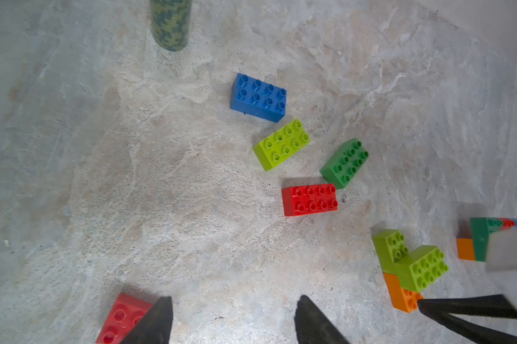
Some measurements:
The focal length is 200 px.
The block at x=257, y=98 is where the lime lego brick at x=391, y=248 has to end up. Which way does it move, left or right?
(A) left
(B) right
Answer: A
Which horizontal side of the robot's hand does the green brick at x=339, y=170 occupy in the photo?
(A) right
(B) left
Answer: A
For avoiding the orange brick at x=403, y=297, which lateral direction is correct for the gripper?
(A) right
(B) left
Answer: B
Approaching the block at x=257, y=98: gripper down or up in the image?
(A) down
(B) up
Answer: B
